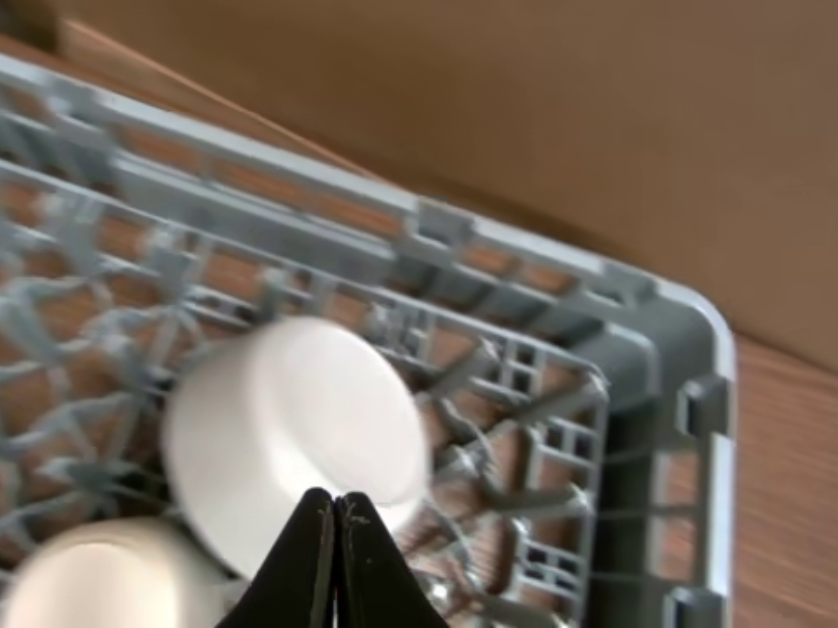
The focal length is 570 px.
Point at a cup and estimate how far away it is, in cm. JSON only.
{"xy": [100, 576], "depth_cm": 18.0}
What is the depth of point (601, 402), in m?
0.33
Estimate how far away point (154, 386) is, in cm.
30.2
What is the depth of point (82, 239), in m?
0.29
